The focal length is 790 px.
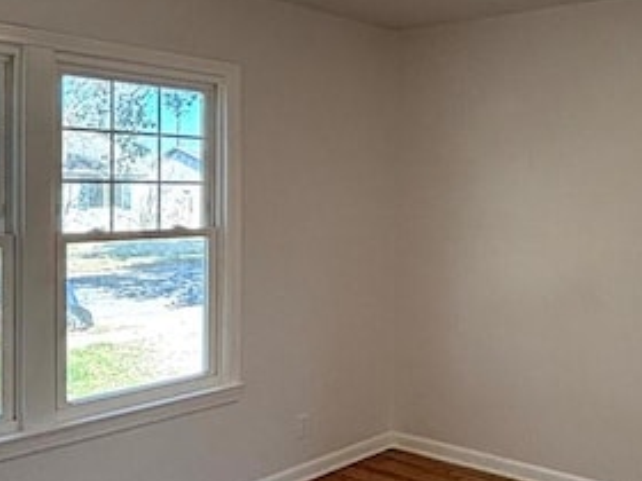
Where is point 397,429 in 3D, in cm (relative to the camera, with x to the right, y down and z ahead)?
(49, 116, 488)

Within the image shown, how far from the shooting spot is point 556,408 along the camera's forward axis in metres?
4.05

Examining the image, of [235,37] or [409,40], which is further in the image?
[409,40]

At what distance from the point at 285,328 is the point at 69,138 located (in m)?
1.46

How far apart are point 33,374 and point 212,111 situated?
141cm

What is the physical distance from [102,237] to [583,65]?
2.41 m

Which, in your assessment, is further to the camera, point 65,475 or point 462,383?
point 462,383

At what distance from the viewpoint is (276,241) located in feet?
13.8

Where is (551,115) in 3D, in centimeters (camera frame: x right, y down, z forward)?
(121, -66, 397)

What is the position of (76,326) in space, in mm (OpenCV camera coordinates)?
(-985, 350, 3558)

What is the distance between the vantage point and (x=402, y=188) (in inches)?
188

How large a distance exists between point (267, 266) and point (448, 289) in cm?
110

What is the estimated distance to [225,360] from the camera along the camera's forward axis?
403 cm

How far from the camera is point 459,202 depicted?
4.47m

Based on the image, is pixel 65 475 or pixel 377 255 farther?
pixel 377 255

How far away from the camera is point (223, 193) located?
13.0ft

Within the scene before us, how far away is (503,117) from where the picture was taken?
13.8 feet

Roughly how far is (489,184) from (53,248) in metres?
2.20

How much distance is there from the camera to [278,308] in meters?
4.23

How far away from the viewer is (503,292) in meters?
4.27

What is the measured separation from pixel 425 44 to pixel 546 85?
90 cm
